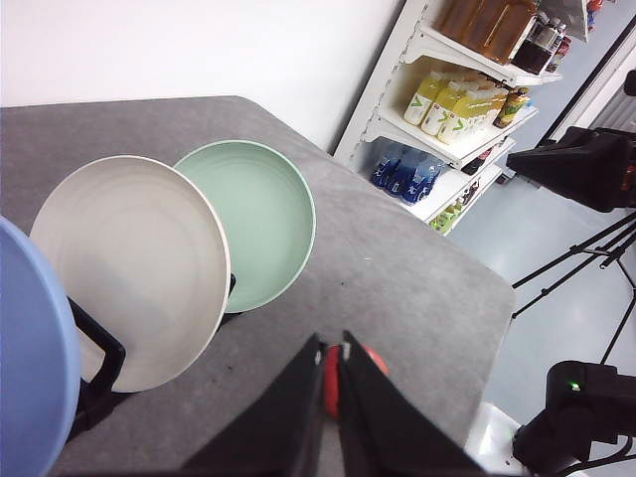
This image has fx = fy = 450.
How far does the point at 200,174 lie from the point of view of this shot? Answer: 55.3 cm
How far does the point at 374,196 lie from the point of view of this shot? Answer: 101.5 cm
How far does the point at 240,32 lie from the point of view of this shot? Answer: 98.8 cm
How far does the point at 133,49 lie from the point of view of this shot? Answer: 79.5 cm
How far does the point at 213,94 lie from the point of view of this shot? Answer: 104.1 cm
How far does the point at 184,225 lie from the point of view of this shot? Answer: 40.9 cm
